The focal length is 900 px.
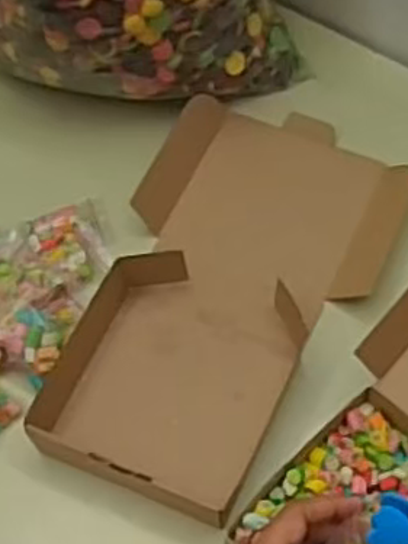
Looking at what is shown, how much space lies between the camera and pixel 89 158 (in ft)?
2.88

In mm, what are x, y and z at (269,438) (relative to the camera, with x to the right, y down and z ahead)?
(48, 123, 654)

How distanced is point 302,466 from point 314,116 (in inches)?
14.06

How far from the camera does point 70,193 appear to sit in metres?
0.86

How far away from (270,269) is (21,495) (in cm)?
27.6

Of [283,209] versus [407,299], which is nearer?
[407,299]

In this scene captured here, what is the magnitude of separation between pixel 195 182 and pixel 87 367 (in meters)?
0.20

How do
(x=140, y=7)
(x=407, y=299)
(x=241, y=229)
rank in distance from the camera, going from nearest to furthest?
(x=407, y=299) → (x=140, y=7) → (x=241, y=229)

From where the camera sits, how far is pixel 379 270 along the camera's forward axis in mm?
745

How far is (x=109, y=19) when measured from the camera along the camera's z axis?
718mm

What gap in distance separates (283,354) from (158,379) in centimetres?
10.2

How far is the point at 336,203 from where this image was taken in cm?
79.1

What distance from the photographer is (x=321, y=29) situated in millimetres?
860

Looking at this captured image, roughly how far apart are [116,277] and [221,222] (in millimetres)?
119

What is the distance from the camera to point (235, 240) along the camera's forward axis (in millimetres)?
781

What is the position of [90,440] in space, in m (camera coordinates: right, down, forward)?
(-0.085, 0.126, 0.668)

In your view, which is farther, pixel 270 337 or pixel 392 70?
pixel 392 70

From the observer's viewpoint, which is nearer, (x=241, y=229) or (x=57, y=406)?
(x=57, y=406)

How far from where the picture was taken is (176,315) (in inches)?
29.31

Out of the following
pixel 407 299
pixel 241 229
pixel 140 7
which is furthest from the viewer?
pixel 241 229

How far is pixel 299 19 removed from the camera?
0.86m

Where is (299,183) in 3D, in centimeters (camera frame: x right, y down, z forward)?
(8.5, -7.8, 80.5)

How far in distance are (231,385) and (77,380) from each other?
121mm
